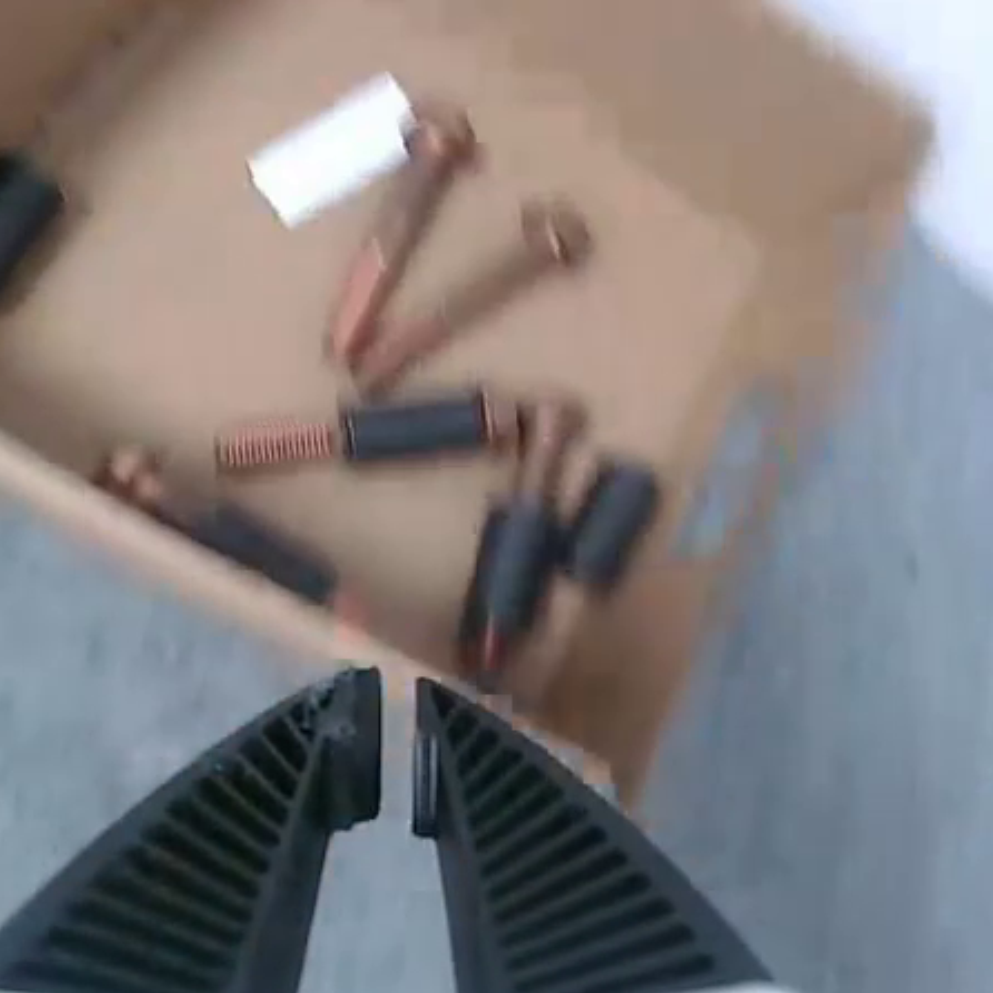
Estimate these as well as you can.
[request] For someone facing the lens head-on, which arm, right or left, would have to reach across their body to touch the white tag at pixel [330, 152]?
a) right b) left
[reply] b)
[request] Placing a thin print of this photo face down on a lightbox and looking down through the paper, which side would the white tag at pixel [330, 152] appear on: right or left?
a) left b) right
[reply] b)
